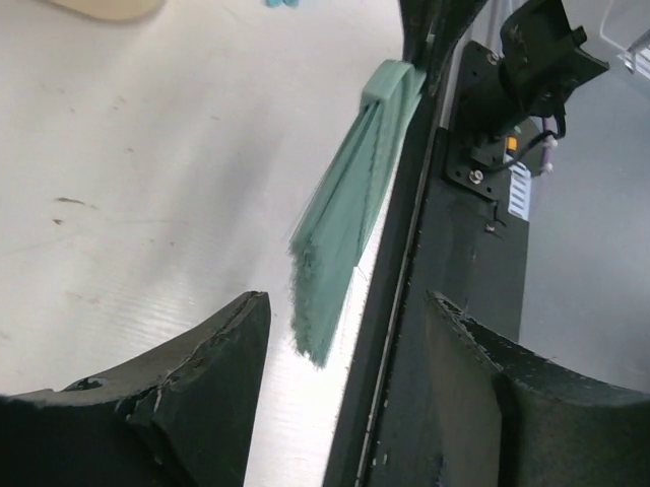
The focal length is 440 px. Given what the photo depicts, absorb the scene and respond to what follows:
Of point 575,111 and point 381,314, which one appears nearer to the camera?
point 381,314

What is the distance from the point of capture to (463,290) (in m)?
0.41

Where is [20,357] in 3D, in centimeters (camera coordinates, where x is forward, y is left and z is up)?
(27.8, 18.6, -7.0)

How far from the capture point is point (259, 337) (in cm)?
14.0

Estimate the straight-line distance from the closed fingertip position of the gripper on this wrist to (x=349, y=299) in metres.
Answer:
0.22

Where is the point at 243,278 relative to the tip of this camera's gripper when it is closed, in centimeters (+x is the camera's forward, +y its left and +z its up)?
(19.1, 6.9, -0.7)

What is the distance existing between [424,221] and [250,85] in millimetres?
201

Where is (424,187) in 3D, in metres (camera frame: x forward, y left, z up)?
(0.437, -0.099, 0.056)

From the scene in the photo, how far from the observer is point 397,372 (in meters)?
0.37

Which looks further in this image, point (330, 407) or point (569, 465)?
point (330, 407)

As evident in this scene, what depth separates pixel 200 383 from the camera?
0.280 feet

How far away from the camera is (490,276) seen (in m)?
0.43

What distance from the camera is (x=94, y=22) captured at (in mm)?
357

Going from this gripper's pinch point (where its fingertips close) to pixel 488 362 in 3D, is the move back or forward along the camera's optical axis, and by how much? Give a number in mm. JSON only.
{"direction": "back", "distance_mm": 65}

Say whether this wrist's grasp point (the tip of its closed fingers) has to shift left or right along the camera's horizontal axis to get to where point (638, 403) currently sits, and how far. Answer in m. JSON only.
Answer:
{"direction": "right", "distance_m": 0.024}

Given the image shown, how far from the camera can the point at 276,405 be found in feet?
1.05

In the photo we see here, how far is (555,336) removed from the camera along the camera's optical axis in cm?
43.9

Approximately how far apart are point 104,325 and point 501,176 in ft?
1.31

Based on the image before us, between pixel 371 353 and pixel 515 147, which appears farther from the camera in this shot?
pixel 515 147

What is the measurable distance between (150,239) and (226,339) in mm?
246

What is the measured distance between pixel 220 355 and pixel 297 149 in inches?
12.22

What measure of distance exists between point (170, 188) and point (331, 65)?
0.20m

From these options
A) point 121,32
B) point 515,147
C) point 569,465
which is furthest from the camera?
point 515,147

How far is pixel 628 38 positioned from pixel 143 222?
1.296 ft

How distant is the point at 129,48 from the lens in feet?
1.18

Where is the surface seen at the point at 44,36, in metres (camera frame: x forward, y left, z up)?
(0.339, 0.209, 0.155)

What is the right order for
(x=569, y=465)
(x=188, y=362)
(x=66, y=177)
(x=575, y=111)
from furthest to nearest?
(x=575, y=111) > (x=66, y=177) > (x=188, y=362) > (x=569, y=465)
